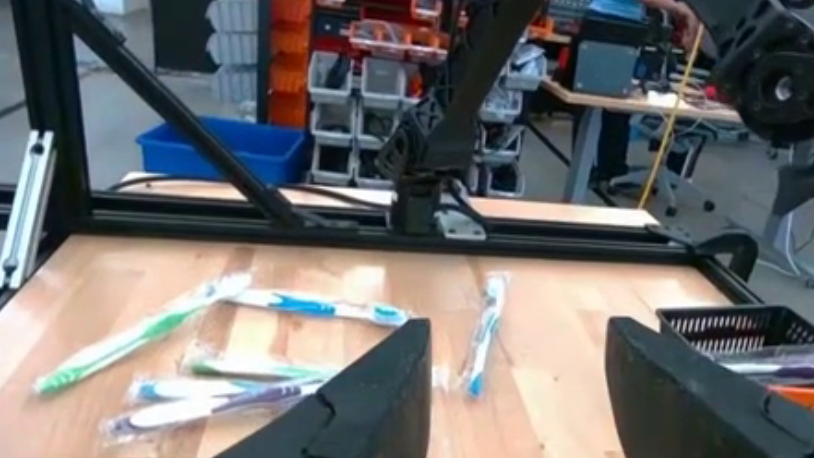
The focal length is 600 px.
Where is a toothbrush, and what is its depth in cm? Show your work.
Pixel: (113, 348)
Edges: (34, 390), (247, 277)
Size in the image = sqrt((247 - 34)^2 + (390 - 277)^2) = 241 px
Real size ≈ 19.4 cm
Distance from the camera = focal length * real size / size in the image = 600 * 19.4 / 241 = 48.3 cm
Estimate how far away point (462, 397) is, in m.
0.471
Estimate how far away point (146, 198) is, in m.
0.665
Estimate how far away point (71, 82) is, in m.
0.552
